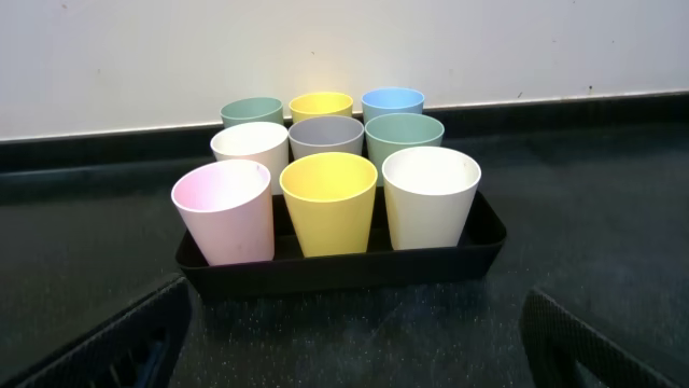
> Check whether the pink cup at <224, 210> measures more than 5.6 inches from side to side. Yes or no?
No.
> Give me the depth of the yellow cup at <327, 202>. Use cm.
23.7 centimetres.
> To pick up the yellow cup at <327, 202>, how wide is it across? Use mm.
64 millimetres.
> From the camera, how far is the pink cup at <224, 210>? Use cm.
23.7 centimetres.
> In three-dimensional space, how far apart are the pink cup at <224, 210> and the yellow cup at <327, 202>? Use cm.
7.0 centimetres.
